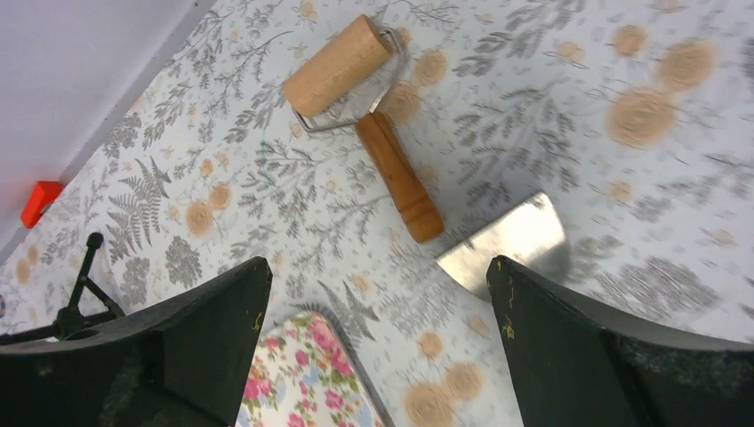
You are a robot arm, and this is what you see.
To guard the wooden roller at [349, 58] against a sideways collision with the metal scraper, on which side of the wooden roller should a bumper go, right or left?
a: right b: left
a
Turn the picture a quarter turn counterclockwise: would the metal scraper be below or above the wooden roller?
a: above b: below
a
